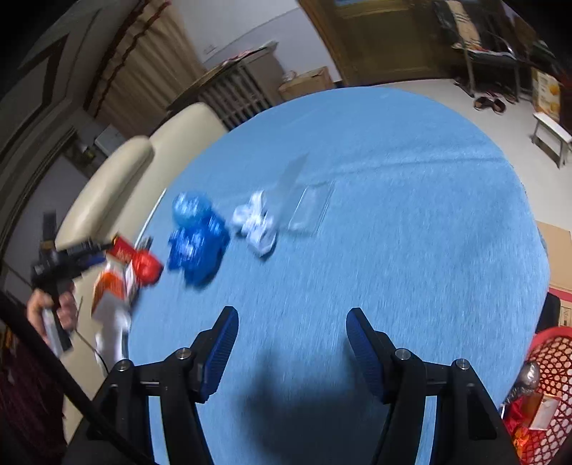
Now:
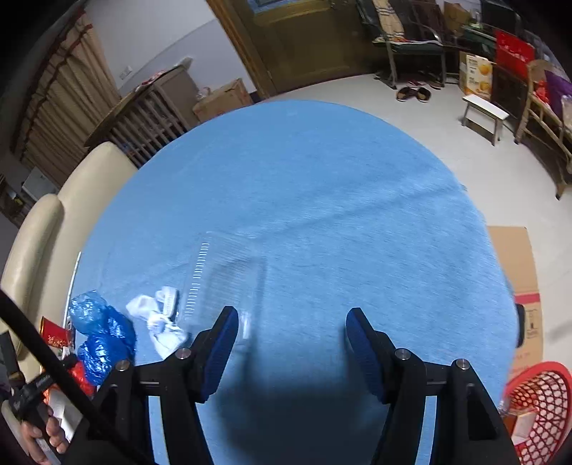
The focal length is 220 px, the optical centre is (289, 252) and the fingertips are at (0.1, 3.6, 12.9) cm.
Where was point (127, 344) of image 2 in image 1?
[221, 243]
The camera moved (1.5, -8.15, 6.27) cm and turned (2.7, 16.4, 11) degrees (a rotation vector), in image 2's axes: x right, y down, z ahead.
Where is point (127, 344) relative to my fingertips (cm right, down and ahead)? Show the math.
Match in image 1: (221, 243)
Lens distortion: too large to triangulate
Depth ≈ 18.0 cm
Right of the camera ≈ -18.1 cm
Down from the camera ≈ 10.3 cm
Offset = (right, down, depth) - fingertips = (-18.1, 10.3, 18.0) - (0.1, 3.6, 12.9) = (-18.2, 6.7, 5.1) cm
Is that point where the fingertips would close? no
